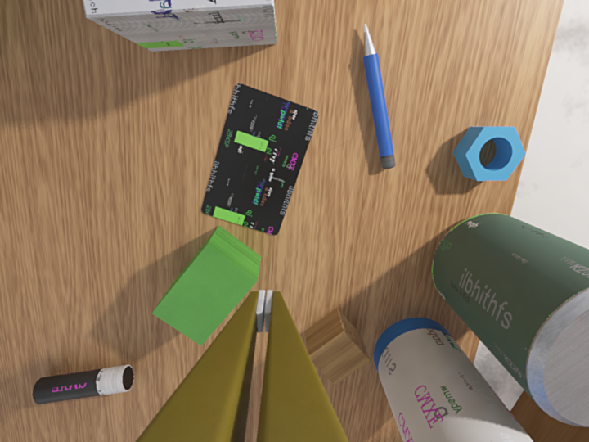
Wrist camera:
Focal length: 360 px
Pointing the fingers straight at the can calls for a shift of 11.5 centimetres right and 0.8 centimetres down.
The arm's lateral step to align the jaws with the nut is 14.4 centimetres right.
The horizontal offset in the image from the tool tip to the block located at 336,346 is 4.1 centimetres right.
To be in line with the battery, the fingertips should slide 13.6 centimetres left.
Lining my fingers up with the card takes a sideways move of 0.9 centimetres left.
